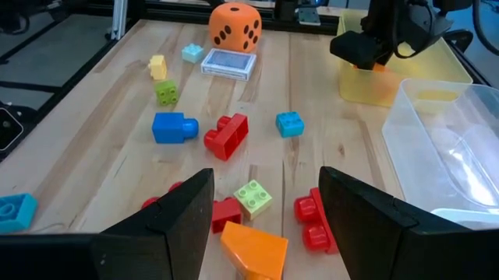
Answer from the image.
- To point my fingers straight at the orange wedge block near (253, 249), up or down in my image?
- Camera frame says down.
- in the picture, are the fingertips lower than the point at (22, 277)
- No.
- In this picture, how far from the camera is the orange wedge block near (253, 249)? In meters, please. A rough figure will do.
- I'd estimate 0.23 m.
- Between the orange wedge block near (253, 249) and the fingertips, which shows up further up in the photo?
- The fingertips are further up in the photo.
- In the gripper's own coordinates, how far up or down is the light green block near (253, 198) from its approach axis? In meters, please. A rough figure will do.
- It's 0.11 m down.
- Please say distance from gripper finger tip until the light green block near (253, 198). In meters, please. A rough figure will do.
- 0.18 m away.
